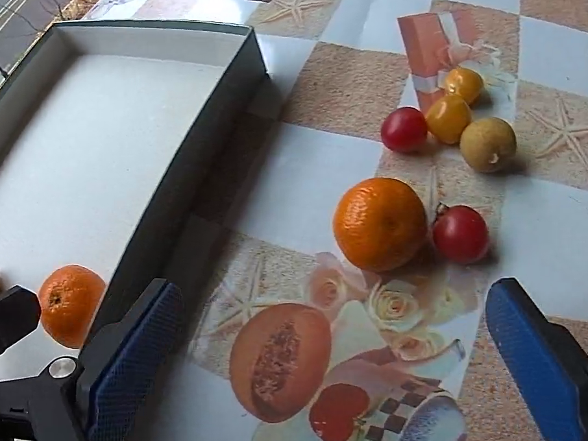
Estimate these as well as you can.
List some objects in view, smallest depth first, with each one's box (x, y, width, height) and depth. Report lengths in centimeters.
red cherry tomato: [432, 206, 57, 58]; 15.2 cm
small brown round fruit: [459, 117, 58, 56]; 16.7 cm
red cherry tomato: [380, 107, 48, 46]; 18.4 cm
yellow cherry tomato: [426, 94, 46, 51]; 18.4 cm
yellow cherry tomato: [443, 67, 41, 39]; 19.5 cm

